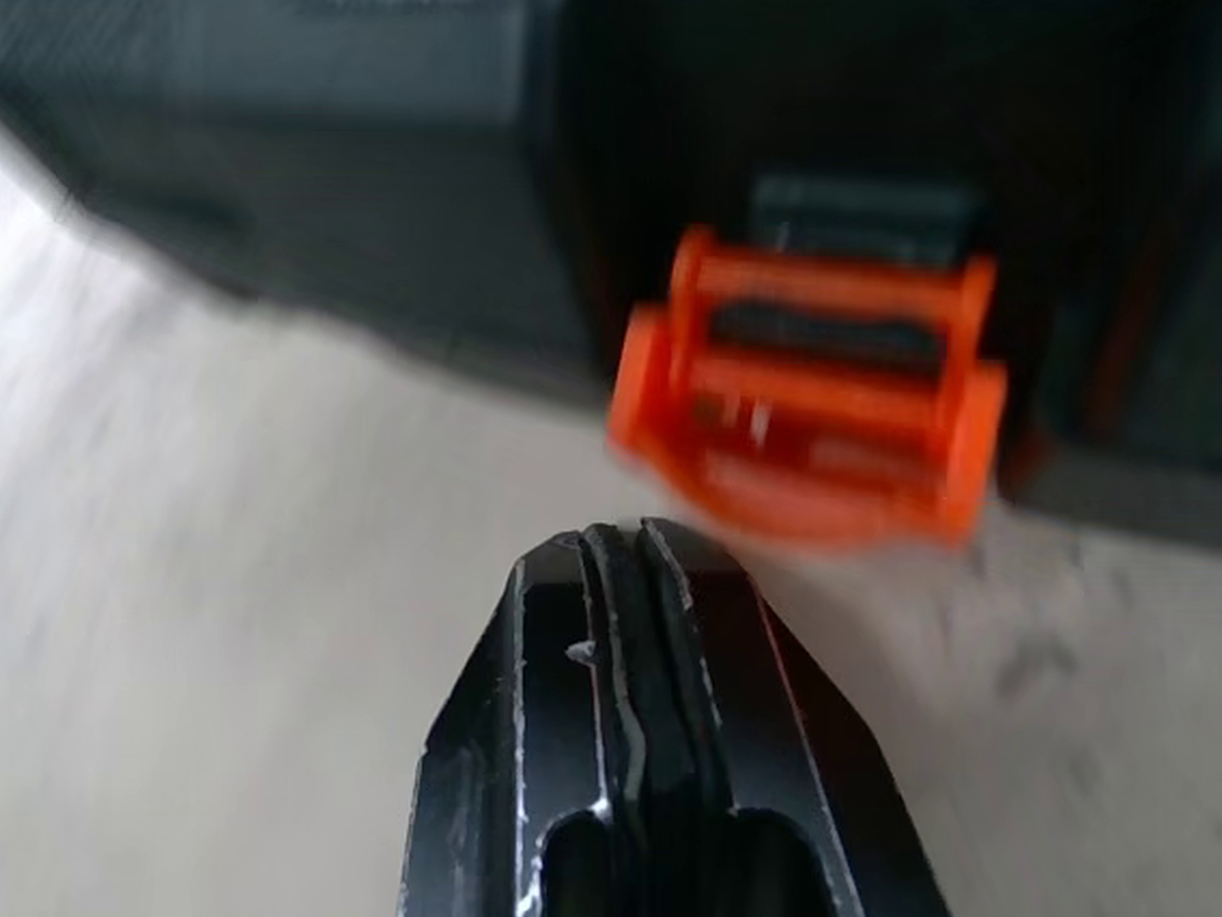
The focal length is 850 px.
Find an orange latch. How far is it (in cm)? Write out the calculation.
Position in the image: (812, 388)
Edges: (617, 372), (1000, 413)
Size in the image = sqrt((1000 - 617)^2 + (413 - 372)^2) = 385 px
Physical size ≈ 2.9 cm
Distance = focal length * physical size / size in the image = 850 * 2.9 / 385 = 6.4 cm
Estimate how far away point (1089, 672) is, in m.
0.08
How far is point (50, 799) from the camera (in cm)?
11.3
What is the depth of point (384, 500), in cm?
11.1
